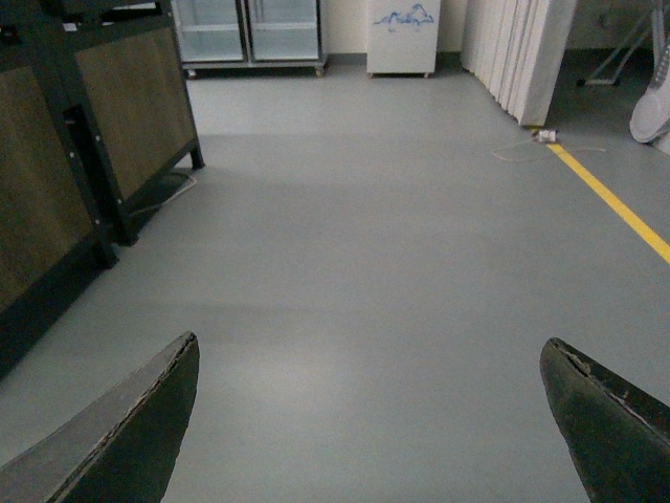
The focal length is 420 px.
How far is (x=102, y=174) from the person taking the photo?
1.194 m

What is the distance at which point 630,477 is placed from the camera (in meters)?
0.073

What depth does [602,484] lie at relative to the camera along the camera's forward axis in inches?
3.15

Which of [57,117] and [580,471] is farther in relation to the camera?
[57,117]

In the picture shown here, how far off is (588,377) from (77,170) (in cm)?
130.3

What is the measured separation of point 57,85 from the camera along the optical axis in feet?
3.426

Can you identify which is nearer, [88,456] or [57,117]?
[88,456]

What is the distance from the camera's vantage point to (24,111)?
0.960 metres

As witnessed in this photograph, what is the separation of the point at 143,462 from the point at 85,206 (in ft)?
4.211

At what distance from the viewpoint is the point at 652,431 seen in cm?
6.9

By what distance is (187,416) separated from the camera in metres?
0.092

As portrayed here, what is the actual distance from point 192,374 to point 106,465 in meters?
0.029

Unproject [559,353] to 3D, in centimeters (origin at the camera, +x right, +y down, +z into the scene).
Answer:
(5.0, 2.2, 9.2)

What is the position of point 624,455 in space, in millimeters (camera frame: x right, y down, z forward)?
(52, 36, 74)

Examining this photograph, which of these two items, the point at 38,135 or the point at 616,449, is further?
the point at 38,135

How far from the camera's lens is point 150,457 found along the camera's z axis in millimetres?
78

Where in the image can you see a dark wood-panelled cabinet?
[63, 178]

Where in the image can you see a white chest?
(403, 31)

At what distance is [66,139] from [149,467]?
125.0 centimetres
